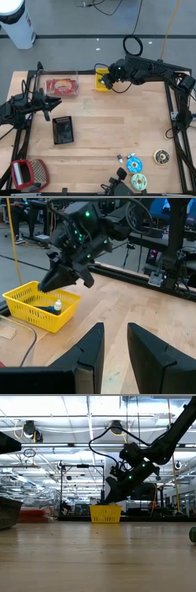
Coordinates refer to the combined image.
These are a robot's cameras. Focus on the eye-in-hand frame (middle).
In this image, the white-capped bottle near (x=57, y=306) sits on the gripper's left.
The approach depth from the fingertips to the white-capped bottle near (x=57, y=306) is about 300 millimeters.
